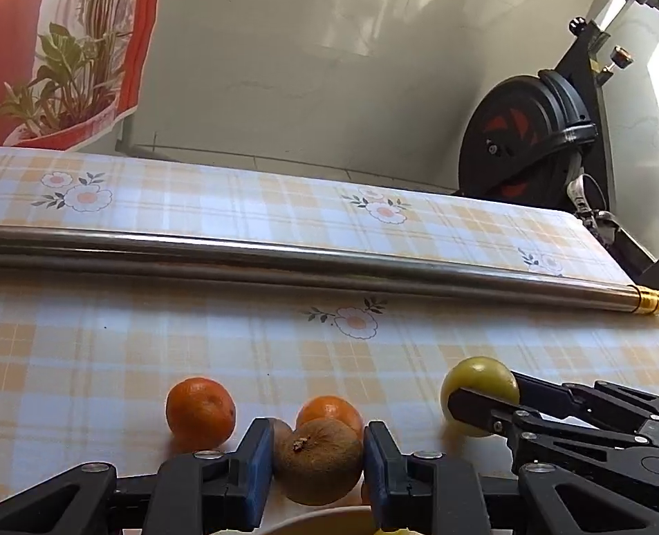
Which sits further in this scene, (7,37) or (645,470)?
(7,37)

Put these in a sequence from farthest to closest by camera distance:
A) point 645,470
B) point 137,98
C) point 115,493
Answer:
point 137,98
point 645,470
point 115,493

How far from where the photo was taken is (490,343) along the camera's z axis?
379 millimetres

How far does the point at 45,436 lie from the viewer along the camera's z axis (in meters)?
0.217

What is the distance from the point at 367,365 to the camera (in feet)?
1.063

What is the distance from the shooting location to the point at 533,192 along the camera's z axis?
3.941 feet

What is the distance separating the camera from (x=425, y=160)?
1643 millimetres

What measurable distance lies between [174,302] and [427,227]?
264 millimetres

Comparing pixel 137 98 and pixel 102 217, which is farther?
pixel 137 98

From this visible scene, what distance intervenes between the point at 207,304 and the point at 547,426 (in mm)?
214

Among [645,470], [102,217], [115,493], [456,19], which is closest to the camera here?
[115,493]

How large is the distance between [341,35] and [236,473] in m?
1.394

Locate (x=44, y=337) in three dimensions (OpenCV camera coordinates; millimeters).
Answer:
(-162, 38, 262)

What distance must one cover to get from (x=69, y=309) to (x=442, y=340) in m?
0.253

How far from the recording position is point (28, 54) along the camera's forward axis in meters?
0.715

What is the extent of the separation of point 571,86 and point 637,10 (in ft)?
1.421

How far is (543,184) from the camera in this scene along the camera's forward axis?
1.162 metres

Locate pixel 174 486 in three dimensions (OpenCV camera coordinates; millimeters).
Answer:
(-28, 40, 86)

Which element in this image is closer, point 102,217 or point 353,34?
point 102,217

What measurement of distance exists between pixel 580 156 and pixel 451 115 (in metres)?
0.551

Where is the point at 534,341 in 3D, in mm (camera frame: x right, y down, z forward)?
(168, 58, 397)

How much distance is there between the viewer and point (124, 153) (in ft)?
3.904

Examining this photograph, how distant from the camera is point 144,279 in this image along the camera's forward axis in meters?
0.323
